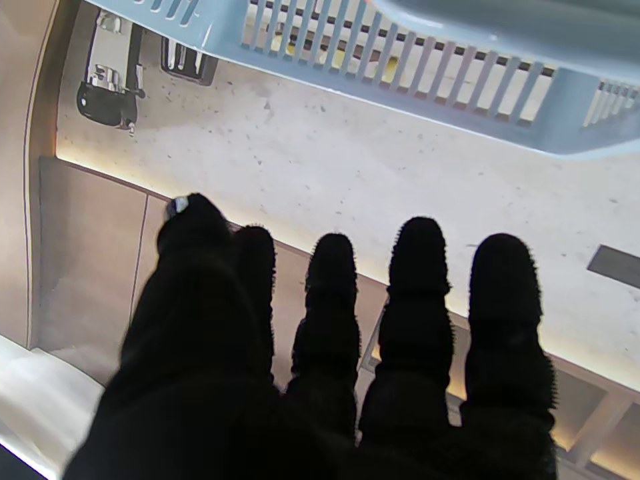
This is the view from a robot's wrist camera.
What distance is the surface at <21, 236> from the camera at in centimetres? Answer in a sentence.
It's 76.4 cm away.
how far the surface at <21, 236> from the surface at <369, 225>
Give it in centimetres. Tell me briefly.
Straight line: 71.8 cm.
what is distance of the surface at <502, 203> to the camera
Give it in centimetres. Answer in a sentence.
The surface at <502, 203> sits about 47.3 cm away.
Say which is more distant from the camera: the surface at <602, 69> or the surface at <332, 113>. Tell me briefly.
Farther: the surface at <332, 113>
Range to the surface at <359, 201> in centimetres? Answer in a sentence.
The surface at <359, 201> sits about 56.2 cm away.
